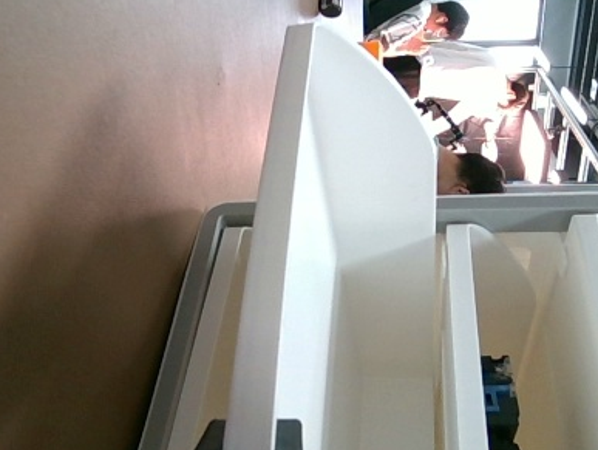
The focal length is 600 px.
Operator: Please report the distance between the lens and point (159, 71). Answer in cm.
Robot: Roughly 29.4 cm
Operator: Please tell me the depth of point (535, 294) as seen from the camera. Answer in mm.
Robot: Roughly 380 mm
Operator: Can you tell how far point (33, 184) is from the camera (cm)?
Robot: Roughly 19.5 cm
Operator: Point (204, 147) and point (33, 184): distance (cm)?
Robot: Roughly 17.7 cm
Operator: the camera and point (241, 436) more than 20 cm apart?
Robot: No
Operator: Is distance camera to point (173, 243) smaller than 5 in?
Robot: No
